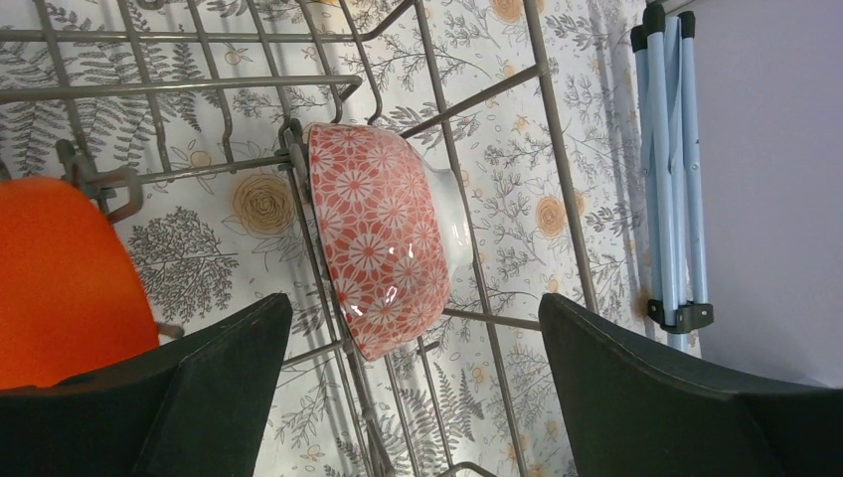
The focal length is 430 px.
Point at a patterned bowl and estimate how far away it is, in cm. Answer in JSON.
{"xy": [388, 201], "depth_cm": 16.3}
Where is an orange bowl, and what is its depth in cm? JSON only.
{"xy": [78, 325], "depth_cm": 12.4}
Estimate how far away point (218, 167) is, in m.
0.249
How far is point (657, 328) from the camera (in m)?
0.499
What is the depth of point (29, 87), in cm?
20.7
